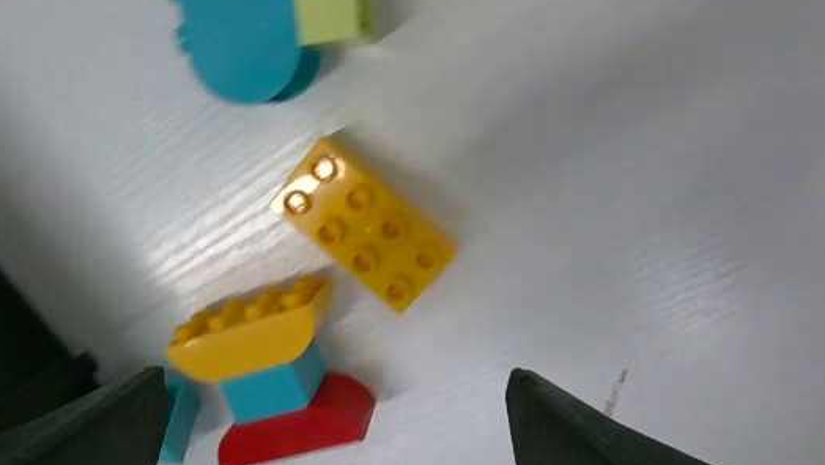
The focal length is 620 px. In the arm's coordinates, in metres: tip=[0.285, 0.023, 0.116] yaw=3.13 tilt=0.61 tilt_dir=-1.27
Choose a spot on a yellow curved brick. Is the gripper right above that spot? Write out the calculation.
Yellow curved brick: at (252, 333)
Going straight down, the gripper lands at: (389, 294)
Gap right in the image ≈ -0.050 m
Gap up in the image ≈ -0.016 m
Image right, in the arm's axes = (cos(yaw), sin(yaw)) = (cos(3.13), sin(3.13)) = (-1.000, 0.012)
Image up, in the arm's axes = (-sin(yaw), cos(yaw)) = (-0.012, -1.000)
Move = gap right × image right + gap up × image up = -0.050 × (-1.000, 0.012) + (-0.016) × (-0.012, -1.000) = (0.050, 0.015) m
Target = tip + move = (0.285, 0.023) + (0.050, 0.015) = (0.335, 0.038) m
Distance to move = √(0.050² + 0.015²) = 0.052 m
Lined up (within 0.02 m)? 0.052 ≥ 0.02, so no
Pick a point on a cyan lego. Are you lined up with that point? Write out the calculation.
Cyan lego: at (284, 388)
Going straight down, the gripper lands at: (389, 294)
Gap right in the image ≈ -0.039 m
Gap up in the image ≈ -0.037 m
Image right, in the arm's axes = (cos(yaw), sin(yaw)) = (cos(3.13), sin(3.13)) = (-1.000, 0.012)
Image up, in the arm's axes = (-sin(yaw), cos(yaw)) = (-0.012, -1.000)
Move = gap right × image right + gap up × image up = -0.039 × (-1.000, 0.012) + (-0.037) × (-0.012, -1.000) = (0.039, 0.037) m
Target = tip + move = (0.285, 0.023) + (0.039, 0.037) = (0.324, 0.060) m
Distance to move = √(0.039² + 0.037²) = 0.054 m
Lined up (within 0.02 m)? 0.054 ≥ 0.02, so no
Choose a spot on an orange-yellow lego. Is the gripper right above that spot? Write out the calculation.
Orange-yellow lego: at (381, 238)
Going straight down, the gripper lands at: (389, 294)
Gap right in the image ≈ -0.003 m
Gap up in the image ≈ 0.020 m
Image right, in the arm's axes = (cos(yaw), sin(yaw)) = (cos(3.13), sin(3.13)) = (-1.000, 0.012)
Image up, in the arm's axes = (-sin(yaw), cos(yaw)) = (-0.012, -1.000)
Move = gap right × image right + gap up × image up = -0.003 × (-1.000, 0.012) + 0.020 × (-0.012, -1.000) = (0.003, -0.020) m
Target = tip + move = (0.285, 0.023) + (0.003, -0.020) = (0.288, 0.003) m
Distance to move = √(0.003² + (-0.020)²) = 0.02022 m
Lined up (within 0.02 m)? 0.02022 ≥ 0.02, so no
